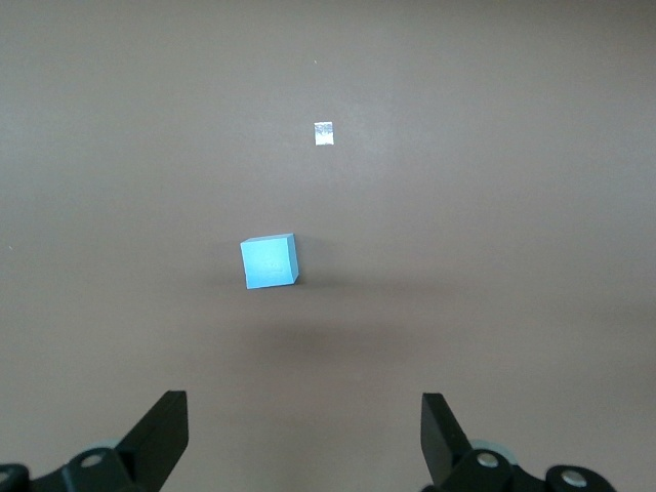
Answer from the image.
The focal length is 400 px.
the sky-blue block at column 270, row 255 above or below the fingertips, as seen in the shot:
above
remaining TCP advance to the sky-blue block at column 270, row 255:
0.340 m
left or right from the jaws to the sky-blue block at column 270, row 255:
left
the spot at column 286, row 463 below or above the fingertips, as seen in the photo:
below
